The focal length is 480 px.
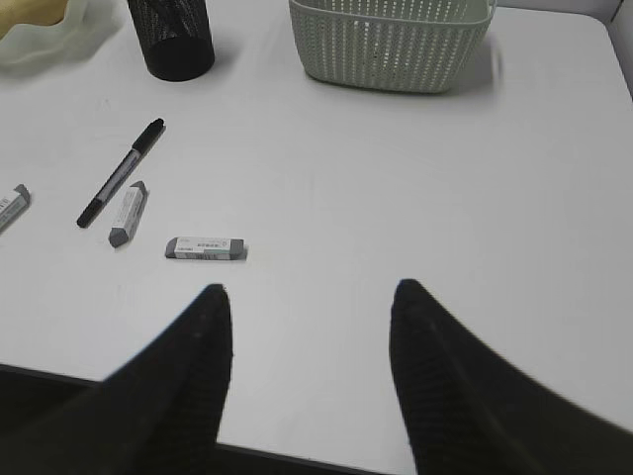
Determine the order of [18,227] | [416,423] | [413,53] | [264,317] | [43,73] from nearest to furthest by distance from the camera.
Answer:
[416,423], [264,317], [18,227], [413,53], [43,73]

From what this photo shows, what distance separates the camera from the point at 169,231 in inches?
15.76

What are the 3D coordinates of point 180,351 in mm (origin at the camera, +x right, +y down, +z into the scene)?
(-24, 23, 86)

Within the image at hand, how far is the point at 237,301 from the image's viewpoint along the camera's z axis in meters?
0.361

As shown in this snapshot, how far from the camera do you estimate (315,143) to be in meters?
0.461

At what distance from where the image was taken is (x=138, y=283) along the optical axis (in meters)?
0.371

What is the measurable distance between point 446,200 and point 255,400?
0.743ft

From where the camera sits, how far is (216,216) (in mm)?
409

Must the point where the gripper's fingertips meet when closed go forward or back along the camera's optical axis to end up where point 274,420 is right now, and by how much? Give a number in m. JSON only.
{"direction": "forward", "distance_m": 0.190}

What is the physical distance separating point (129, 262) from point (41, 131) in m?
0.190

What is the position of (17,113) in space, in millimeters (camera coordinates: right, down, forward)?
(-300, -106, 487)

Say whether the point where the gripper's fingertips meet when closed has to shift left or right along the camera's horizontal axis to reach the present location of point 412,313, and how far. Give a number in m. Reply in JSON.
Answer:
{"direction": "right", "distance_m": 0.021}

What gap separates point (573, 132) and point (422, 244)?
8.11 inches

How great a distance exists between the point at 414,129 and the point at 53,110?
0.359 m

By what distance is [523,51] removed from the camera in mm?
546

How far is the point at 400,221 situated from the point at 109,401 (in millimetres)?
350

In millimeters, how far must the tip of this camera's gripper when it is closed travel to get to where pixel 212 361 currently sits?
31

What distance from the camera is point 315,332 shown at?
0.346m

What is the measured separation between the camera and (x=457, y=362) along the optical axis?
3.25 inches

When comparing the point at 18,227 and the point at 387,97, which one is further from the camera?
the point at 387,97

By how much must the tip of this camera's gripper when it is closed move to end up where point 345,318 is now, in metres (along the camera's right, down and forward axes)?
(0.021, 0.046, 0.232)

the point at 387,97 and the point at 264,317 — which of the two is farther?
the point at 387,97

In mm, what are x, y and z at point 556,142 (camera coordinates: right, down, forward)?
(224, -73, 461)

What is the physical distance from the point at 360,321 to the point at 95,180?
0.266 metres

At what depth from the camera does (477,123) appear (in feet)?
1.566

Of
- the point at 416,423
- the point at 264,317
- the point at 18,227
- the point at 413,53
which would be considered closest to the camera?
the point at 416,423
